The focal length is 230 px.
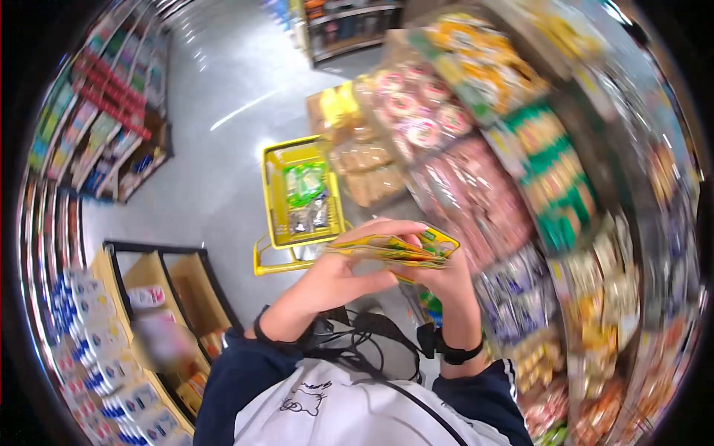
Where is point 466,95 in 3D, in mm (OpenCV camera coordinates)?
(203, -280, 371)

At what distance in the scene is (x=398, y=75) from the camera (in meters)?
0.523

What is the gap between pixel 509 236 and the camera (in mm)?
462

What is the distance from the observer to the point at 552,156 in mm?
356

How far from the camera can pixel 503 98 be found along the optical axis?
36.0cm

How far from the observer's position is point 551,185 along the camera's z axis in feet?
1.198

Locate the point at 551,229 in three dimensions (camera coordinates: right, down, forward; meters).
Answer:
(0.384, -0.008, 0.361)

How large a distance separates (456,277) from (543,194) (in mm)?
381

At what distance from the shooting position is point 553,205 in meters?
0.385

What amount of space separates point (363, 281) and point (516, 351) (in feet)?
2.327

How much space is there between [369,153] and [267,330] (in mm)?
661

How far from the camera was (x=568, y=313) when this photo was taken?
0.337 meters

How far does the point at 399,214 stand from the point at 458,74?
0.509m

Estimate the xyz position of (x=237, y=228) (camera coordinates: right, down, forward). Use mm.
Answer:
(-879, -38, 1384)

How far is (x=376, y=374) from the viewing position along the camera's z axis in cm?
40.6

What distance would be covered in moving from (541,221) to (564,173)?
133 mm

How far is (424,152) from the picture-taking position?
0.503 m
